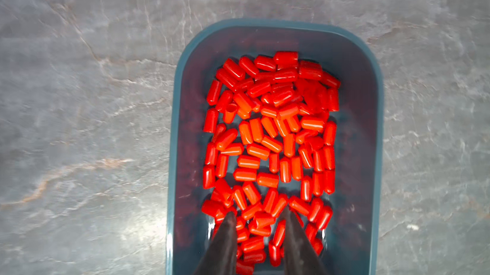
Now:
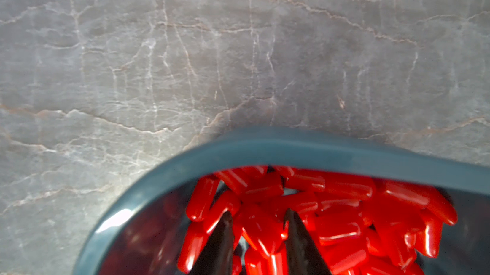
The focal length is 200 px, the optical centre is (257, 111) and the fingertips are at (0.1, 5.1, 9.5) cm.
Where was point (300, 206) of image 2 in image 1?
[264, 81]
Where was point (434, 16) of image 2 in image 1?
out of view
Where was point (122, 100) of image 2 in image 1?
[170, 51]
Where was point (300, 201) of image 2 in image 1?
[263, 78]
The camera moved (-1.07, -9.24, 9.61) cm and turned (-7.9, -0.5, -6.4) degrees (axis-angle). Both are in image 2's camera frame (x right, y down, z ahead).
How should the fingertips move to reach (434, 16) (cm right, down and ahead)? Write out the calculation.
Same point in image 1: out of view, so can't triangulate
Depth: about 10.3 cm
Right of the camera: about 9.1 cm
Down from the camera: about -4.6 cm
Offset = (right, down, depth) - fingertips = (9.1, -4.6, 10.3) - (0.1, 5.1, 9.5) = (9.0, -9.7, 0.8) cm
Between the fingers? no
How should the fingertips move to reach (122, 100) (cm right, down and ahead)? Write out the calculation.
Same point in image 1: (170, 51)
Lens distortion: small, but non-square pixels can throw off triangulation
Depth: about 10.7 cm
Right of the camera = (x - centre x) * depth / focal length = (122 - 257) * 10.7 / 200 = -7.2 cm
Down from the camera = (y - centre y) * depth / focal length = (100 - 111) * 10.7 / 200 = -0.6 cm
Offset = (right, down, depth) - fingertips = (-7.2, -0.6, 10.7) - (0.1, 5.1, 9.5) = (-7.3, -5.7, 1.2) cm
Between the fingers? no
